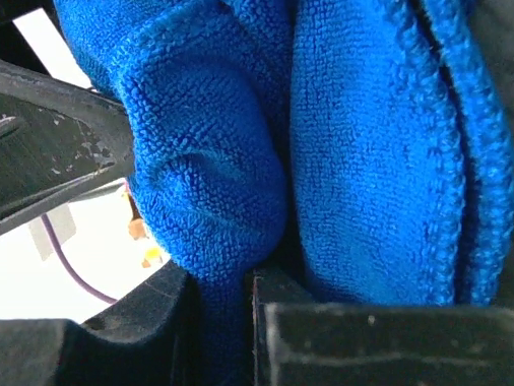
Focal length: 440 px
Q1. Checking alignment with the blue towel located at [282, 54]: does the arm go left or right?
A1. right

